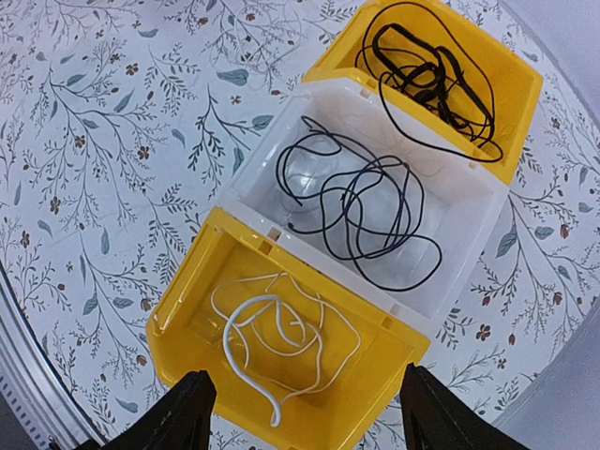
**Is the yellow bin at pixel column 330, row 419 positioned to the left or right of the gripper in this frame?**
Right

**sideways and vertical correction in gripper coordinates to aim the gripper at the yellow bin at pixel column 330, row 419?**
Right 22 millimetres, then down 146 millimetres

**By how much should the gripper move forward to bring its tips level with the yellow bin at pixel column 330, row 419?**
About 70 millimetres

